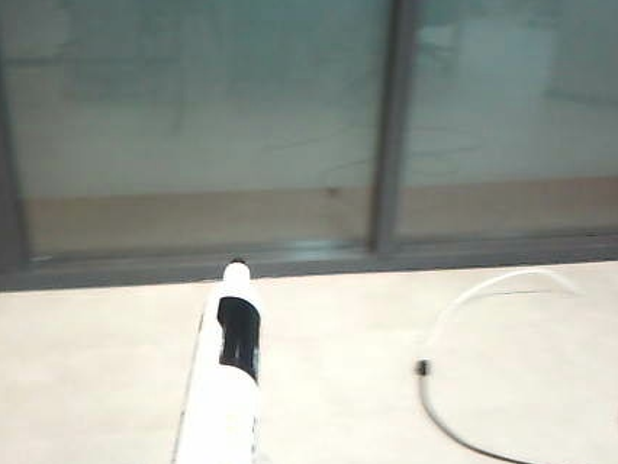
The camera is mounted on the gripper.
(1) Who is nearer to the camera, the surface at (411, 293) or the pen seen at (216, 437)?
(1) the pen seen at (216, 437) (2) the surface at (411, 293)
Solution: 1
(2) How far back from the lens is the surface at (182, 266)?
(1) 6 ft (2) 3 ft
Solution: 1
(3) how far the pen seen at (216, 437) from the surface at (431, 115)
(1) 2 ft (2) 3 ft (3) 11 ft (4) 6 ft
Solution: 4
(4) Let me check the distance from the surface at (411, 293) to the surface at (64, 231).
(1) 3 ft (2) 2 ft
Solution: 1
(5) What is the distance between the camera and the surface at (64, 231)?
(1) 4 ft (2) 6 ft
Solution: 2
